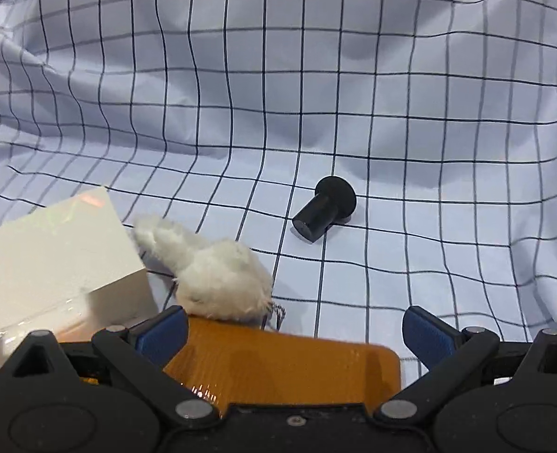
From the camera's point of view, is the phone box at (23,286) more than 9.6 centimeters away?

yep

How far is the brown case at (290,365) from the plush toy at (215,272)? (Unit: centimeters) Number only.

6.7

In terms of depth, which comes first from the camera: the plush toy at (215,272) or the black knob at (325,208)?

plush toy

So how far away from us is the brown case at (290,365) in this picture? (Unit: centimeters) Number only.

18.5

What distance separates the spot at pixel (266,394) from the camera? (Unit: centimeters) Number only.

17.2

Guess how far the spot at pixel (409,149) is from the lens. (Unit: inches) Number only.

11.8

